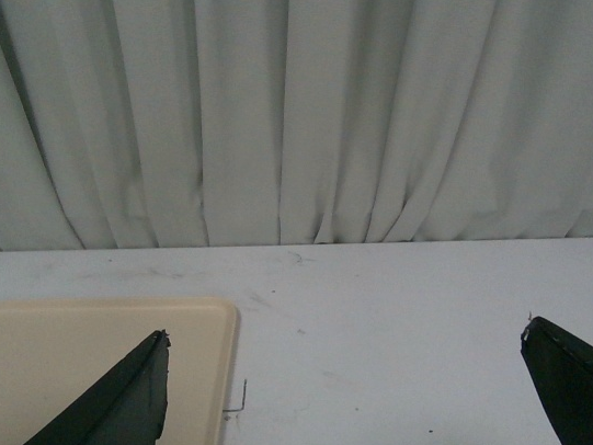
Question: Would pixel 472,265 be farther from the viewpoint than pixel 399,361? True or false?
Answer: True

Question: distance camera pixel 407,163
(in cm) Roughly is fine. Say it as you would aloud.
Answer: Fifty-three centimetres

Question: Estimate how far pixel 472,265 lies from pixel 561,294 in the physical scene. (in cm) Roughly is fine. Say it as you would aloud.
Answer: Eleven centimetres

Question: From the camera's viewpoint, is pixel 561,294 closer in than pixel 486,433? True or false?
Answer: False

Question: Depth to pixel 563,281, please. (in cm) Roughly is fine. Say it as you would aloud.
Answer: Fifty-five centimetres

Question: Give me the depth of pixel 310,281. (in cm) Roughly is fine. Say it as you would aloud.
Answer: Fifty-five centimetres

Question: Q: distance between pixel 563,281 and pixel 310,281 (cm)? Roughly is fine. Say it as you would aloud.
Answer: Thirty-two centimetres

